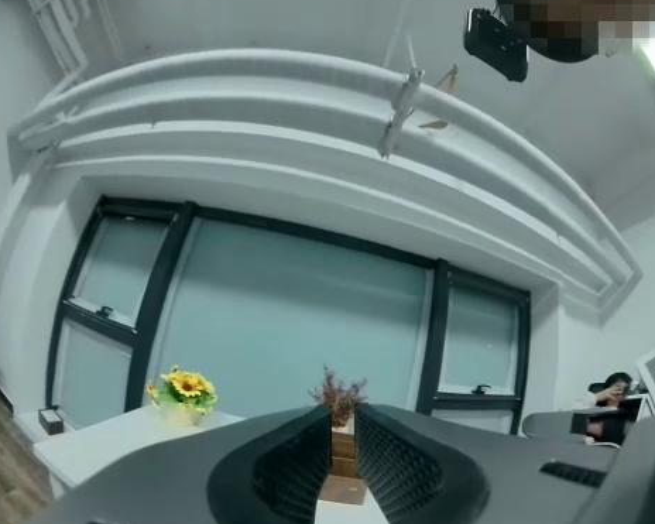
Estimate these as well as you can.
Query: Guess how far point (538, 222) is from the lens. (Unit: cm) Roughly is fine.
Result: Around 103 centimeters.
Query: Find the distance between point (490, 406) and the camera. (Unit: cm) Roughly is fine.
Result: It's about 102 centimeters away.
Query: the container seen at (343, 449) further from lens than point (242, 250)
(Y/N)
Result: N
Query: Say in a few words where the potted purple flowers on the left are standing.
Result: The flowers are yellow, on a white surface.
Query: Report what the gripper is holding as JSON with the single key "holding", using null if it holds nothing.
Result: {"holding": null}
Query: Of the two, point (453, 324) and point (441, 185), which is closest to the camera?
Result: That's point (441, 185).
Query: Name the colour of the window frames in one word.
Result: Black
